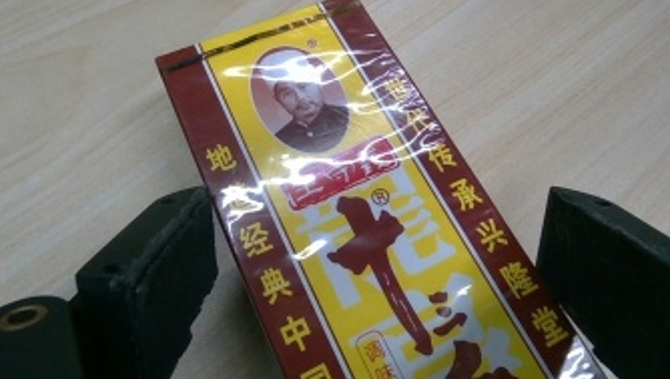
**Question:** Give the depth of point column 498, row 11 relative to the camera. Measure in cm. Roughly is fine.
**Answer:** Approximately 16 cm.

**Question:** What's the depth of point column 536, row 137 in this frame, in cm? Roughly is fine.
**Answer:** Maybe 14 cm.

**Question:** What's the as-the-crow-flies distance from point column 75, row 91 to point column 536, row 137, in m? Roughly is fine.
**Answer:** I'd say 0.15 m.

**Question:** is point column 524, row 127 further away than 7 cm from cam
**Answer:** yep

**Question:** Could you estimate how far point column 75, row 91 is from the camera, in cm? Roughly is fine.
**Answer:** Somewhere near 14 cm.

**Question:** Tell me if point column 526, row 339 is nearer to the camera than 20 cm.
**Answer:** yep

